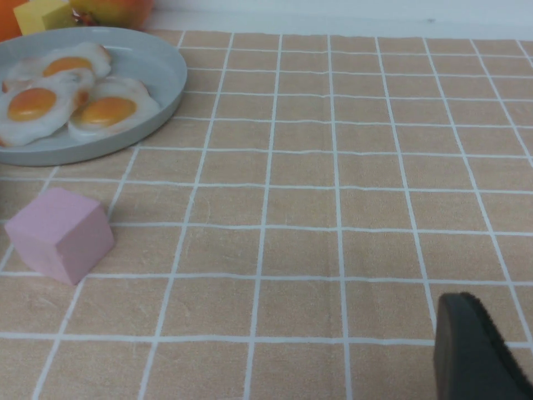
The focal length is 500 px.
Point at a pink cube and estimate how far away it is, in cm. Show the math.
Position in the image: (58, 229)
Opposite edges: (28, 265), (99, 202)
Span in pixels = sqrt((99 - 28)^2 + (265 - 202)^2) = 95 px
Real span: about 5.3 cm
Depth = focal length * real span / span in pixels = 500 * 5.3 / 95 = 27.9 cm
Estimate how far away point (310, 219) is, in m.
0.32
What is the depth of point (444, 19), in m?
0.54
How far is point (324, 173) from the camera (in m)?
0.35
